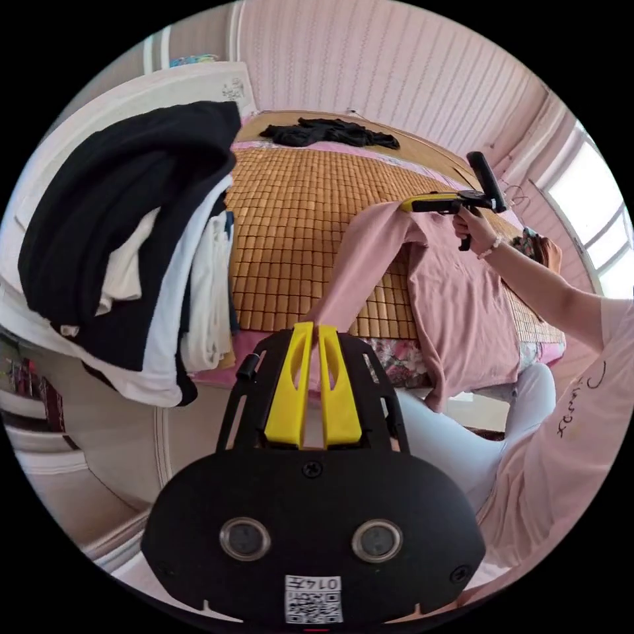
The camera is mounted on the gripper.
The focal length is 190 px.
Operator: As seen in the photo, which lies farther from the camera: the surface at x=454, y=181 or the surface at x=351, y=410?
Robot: the surface at x=454, y=181
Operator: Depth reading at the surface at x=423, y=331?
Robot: approx. 367 millimeters
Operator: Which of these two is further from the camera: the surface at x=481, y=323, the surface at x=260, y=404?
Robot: the surface at x=481, y=323
